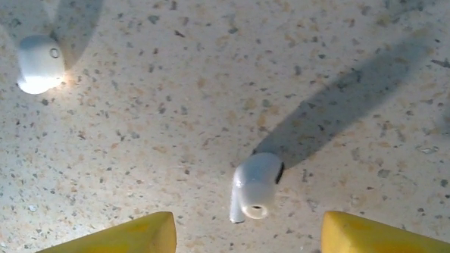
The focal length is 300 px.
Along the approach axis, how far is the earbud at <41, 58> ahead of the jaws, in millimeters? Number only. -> 46
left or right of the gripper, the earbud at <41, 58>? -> left
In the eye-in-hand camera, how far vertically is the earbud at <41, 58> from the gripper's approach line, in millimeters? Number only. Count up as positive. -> +41
